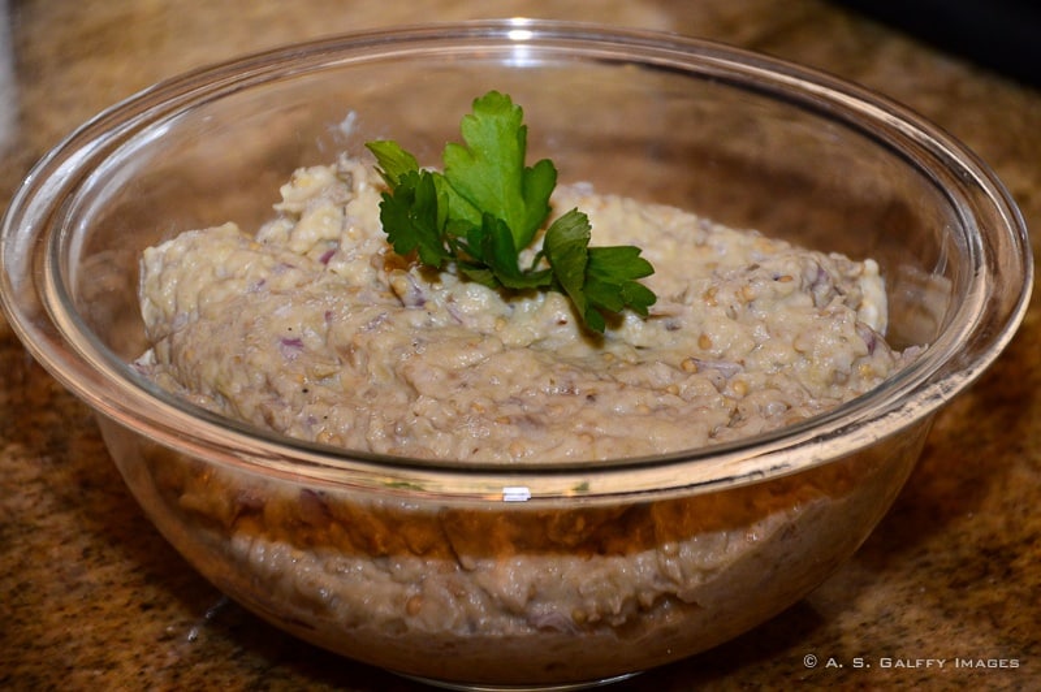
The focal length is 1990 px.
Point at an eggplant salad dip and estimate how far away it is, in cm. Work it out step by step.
Pixel: (505, 402)
Endpoints: (134, 363), (869, 474)
Apparent span = √((869 − 134)² + (474 − 363)²) = 743 px
Real span ≈ 13.8 cm
Distance = focal length × real span ÷ apparent span = 1990 × 13.8 ÷ 743 = 37.0 cm
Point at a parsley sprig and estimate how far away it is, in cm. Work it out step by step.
Pixel: (504, 219)
Endpoints: (376, 141), (647, 307)
Apparent span = √((647 − 376)² + (307 − 141)²) = 318 px
Real span ≈ 6.3 cm
Distance = focal length × real span ÷ apparent span = 1990 × 6.3 ÷ 318 = 39.4 cm
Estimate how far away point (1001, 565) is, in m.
0.414
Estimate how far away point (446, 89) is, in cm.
46.2
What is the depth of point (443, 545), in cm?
34.0
